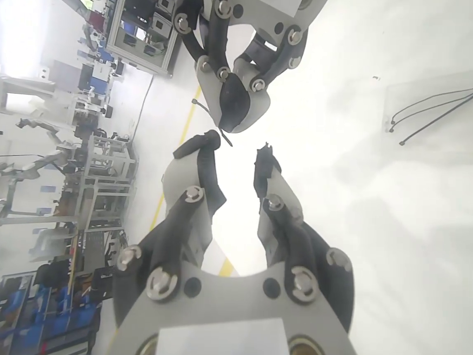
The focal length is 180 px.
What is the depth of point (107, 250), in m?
3.47
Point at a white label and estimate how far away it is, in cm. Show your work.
Location: (250, 348)
Edge pixels: (157, 347), (287, 347)
Span in the image = 287 - 157 = 130 px
True span ~ 3.4 cm
Distance from the camera = focal length * true span / span in the image = 180 * 3.4 / 130 = 4.7 cm
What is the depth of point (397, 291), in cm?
23.9
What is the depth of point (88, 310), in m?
3.61
